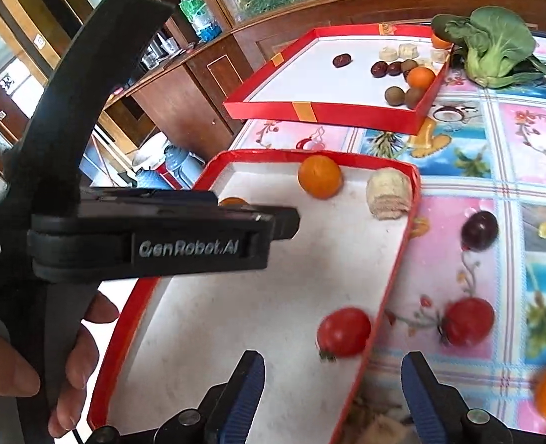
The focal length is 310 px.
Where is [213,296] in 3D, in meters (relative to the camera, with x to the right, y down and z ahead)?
(-0.051, 0.060, 0.249)

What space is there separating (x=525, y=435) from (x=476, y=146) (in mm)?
257

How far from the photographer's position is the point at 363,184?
25.3 centimetres

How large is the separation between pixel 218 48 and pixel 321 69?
101.9 centimetres

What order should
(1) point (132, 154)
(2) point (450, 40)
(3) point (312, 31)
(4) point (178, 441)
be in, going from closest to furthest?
1. (4) point (178, 441)
2. (2) point (450, 40)
3. (3) point (312, 31)
4. (1) point (132, 154)

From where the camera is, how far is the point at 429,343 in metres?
0.161

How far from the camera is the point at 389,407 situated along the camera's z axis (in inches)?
5.85

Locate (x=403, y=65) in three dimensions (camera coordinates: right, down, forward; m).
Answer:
(0.149, -0.205, 0.327)

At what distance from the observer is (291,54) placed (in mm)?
474

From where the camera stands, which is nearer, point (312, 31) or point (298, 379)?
point (298, 379)

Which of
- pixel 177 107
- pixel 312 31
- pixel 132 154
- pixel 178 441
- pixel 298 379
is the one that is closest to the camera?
pixel 178 441

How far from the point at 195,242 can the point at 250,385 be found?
5.2 centimetres

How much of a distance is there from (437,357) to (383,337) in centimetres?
3.8

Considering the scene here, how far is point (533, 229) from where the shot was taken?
0.166 m

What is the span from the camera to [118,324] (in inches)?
9.45

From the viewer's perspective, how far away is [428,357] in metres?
0.156

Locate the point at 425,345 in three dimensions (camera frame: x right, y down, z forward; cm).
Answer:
(9.3, 7.5, 16.1)

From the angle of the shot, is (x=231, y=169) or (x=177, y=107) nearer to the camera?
(x=231, y=169)

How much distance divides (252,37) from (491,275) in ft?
4.443

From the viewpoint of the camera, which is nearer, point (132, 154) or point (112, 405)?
point (112, 405)

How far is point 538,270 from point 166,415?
302 mm

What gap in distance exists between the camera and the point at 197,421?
0.229 ft

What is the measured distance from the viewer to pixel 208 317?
9.40 inches
